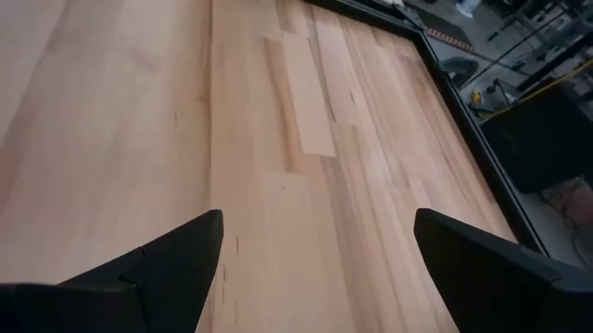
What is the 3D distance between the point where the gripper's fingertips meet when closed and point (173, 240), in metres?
0.052

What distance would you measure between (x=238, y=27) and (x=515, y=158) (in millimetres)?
2315

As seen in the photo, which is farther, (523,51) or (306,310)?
(523,51)

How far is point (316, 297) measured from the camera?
235 millimetres

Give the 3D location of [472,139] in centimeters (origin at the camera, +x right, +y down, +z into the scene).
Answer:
(27.1, -4.5, 45.5)

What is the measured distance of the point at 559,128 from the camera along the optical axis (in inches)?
72.19

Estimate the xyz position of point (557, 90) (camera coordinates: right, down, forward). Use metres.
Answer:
(1.591, -0.476, 1.795)

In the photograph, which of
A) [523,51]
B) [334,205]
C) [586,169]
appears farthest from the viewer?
[523,51]

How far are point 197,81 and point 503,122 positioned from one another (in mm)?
2352

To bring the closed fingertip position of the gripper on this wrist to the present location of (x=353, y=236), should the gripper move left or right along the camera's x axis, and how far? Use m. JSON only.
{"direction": "right", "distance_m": 0.045}

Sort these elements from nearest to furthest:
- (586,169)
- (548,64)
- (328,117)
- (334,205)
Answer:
(334,205)
(328,117)
(586,169)
(548,64)

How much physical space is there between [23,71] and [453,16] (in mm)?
4291

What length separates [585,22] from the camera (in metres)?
2.929

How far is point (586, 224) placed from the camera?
2.215 m

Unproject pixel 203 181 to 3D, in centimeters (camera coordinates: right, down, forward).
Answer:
(-7.5, 1.1, 24.7)

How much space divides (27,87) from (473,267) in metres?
0.306

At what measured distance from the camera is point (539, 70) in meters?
2.710

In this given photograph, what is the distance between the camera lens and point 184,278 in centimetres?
7.8

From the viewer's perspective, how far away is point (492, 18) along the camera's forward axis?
418.4 centimetres

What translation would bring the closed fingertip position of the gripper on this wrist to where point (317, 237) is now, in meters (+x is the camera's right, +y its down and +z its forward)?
(0.010, 0.042, 0.155)

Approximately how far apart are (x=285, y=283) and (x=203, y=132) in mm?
149

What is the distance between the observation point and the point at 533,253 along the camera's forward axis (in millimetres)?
70

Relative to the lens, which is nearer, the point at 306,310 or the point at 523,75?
the point at 306,310

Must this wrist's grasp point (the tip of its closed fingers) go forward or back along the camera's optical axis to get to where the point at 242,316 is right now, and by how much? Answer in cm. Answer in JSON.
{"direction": "forward", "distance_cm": 9.7}

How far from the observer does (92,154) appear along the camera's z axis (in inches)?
8.71

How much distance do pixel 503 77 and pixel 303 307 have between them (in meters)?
3.755

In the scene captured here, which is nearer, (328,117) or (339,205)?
(339,205)
